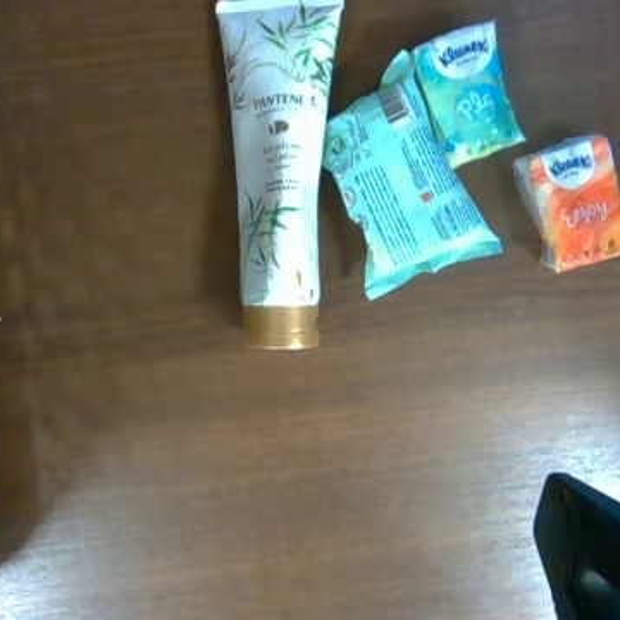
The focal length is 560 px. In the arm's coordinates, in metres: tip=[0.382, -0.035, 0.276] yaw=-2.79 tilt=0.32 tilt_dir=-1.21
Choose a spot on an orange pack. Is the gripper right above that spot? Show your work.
Orange pack: at (579, 204)
Going straight down, the gripper lands at: (264, 314)
Error right in the image: about 0.191 m
Error up in the image: about 0.066 m
Image right, in the arm's axes = (cos(yaw), sin(yaw)) = (cos(-2.79), sin(-2.79)) = (-0.939, -0.344)
Image up, in the arm's axes = (-sin(yaw), cos(yaw)) = (0.344, -0.939)
Move = error right * image right + error up * image up = 0.191 * (-0.939, -0.344) + 0.066 * (0.344, -0.939) = (-0.157, -0.128) m
New position = tip + move = (0.382, -0.035) + (-0.157, -0.128) = (0.225, -0.163) m
Length of the move = sqrt((-0.157)^2 + (-0.128)^2) = 0.203 m
Lined up (within 0.02 m)? 0.203 >= 0.02, so no
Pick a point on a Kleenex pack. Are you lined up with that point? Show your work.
Kleenex pack: at (471, 90)
Going straight down, the gripper lands at: (264, 314)
Error right in the image: about 0.118 m
Error up in the image: about 0.130 m
Image right, in the arm's axes = (cos(yaw), sin(yaw)) = (cos(-2.79), sin(-2.79)) = (-0.939, -0.344)
Image up, in the arm's axes = (-sin(yaw), cos(yaw)) = (0.344, -0.939)
Move = error right * image right + error up * image up = 0.118 * (-0.939, -0.344) + 0.130 * (0.344, -0.939) = (-0.066, -0.163) m
New position = tip + move = (0.382, -0.035) + (-0.066, -0.163) = (0.316, -0.198) m
Length of the move = sqrt((-0.066)^2 + (-0.163)^2) = 0.176 m
Lined up (within 0.02 m)? 0.176 >= 0.02, so no
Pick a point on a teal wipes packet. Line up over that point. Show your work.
Teal wipes packet: at (410, 197)
Going straight down, the gripper lands at: (264, 314)
Error right in the image: about 0.085 m
Error up in the image: about 0.068 m
Image right, in the arm's axes = (cos(yaw), sin(yaw)) = (cos(-2.79), sin(-2.79)) = (-0.939, -0.344)
Image up, in the arm's axes = (-sin(yaw), cos(yaw)) = (0.344, -0.939)
Move = error right * image right + error up * image up = 0.085 * (-0.939, -0.344) + 0.068 * (0.344, -0.939) = (-0.056, -0.093) m
New position = tip + move = (0.382, -0.035) + (-0.056, -0.093) = (0.326, -0.128) m
Length of the move = sqrt((-0.056)^2 + (-0.093)^2) = 0.109 m
Lined up before the move (within 0.02 m)? 0.109 >= 0.02, so no
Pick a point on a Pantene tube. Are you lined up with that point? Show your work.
Pantene tube: at (278, 173)
Going straight down, the gripper lands at: (264, 314)
Error right in the image: about 0.007 m
Error up in the image: about 0.082 m
Image right, in the arm's axes = (cos(yaw), sin(yaw)) = (cos(-2.79), sin(-2.79)) = (-0.939, -0.344)
Image up, in the arm's axes = (-sin(yaw), cos(yaw)) = (0.344, -0.939)
Move = error right * image right + error up * image up = 0.007 * (-0.939, -0.344) + 0.082 * (0.344, -0.939) = (0.022, -0.079) m
New position = tip + move = (0.382, -0.035) + (0.022, -0.079) = (0.404, -0.114) m
Length of the move = sqrt(0.022^2 + (-0.079)^2) = 0.082 m
Lined up (within 0.02 m)? 0.082 >= 0.02, so no
